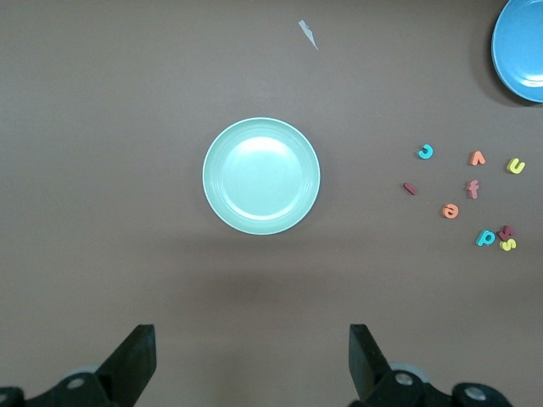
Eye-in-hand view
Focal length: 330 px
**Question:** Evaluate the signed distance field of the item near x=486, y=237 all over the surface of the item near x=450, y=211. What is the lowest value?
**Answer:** 59 mm

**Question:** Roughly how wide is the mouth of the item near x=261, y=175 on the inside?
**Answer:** 185 mm

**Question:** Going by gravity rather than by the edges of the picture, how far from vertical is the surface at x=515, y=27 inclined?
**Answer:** 81 deg

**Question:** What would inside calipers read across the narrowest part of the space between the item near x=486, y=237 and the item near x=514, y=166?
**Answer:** 111 mm

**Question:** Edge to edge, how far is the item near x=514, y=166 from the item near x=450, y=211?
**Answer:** 111 mm

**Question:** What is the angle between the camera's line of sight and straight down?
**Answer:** 7 deg

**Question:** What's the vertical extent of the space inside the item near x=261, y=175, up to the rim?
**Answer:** 18 mm

